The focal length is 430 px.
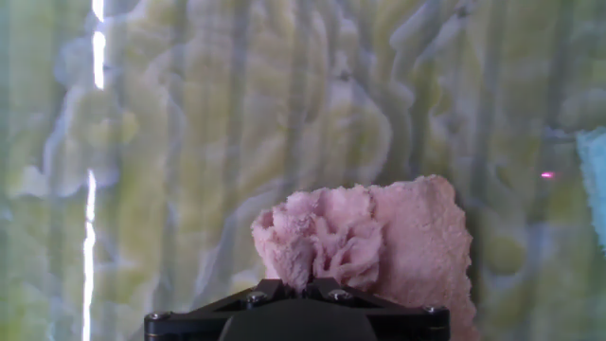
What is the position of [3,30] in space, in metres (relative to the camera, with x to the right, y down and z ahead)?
(-0.184, -0.082, 0.259)

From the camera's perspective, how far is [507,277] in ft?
0.81

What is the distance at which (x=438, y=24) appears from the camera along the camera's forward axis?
0.24m

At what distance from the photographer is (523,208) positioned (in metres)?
0.24

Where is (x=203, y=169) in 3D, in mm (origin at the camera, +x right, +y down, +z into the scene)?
(-62, 1, 258)

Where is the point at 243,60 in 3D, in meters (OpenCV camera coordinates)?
(-0.037, -0.063, 0.253)

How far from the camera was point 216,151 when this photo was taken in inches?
10.12

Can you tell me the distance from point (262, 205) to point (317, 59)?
0.09 m

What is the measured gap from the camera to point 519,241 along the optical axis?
0.809 ft

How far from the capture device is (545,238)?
9.66 inches

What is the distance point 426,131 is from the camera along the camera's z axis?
0.812 ft

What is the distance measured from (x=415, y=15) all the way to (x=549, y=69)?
0.263 feet

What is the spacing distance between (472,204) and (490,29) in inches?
3.87

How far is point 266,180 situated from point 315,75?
2.70 inches

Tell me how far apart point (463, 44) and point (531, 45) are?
0.04 meters

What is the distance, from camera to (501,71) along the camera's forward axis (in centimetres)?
24.1

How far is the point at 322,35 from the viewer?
0.25m

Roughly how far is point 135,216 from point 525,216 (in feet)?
0.75
